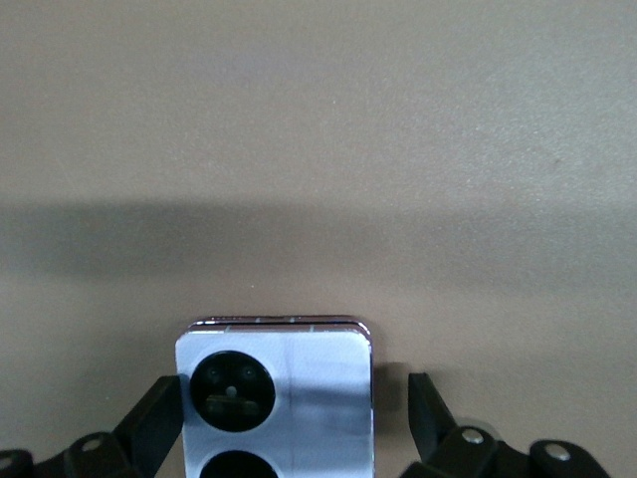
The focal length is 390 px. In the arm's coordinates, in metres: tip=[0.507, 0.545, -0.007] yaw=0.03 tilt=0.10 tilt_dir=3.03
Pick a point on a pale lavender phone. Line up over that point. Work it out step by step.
Pale lavender phone: at (300, 382)
Spot straight below the gripper: (295, 380)
Offset right in the picture ≈ 0.005 m
Offset up in the picture ≈ 0.011 m
Picture right, in the arm's axes = (cos(yaw), sin(yaw)) = (cos(0.03), sin(0.03)) = (1.000, 0.030)
Picture up, in the arm's axes = (-sin(yaw), cos(yaw)) = (-0.030, 1.000)
Move = offset right × picture right + offset up × picture up = 0.005 × (1.000, 0.030) + 0.011 × (-0.030, 1.000) = (0.005, 0.011) m
Target = tip + move = (0.507, 0.545) + (0.005, 0.011) = (0.512, 0.556) m
Distance to move = √(0.005² + 0.011²) = 0.012 m
Already lined up (within 0.02 m)? 0.012 < 0.02, so yes
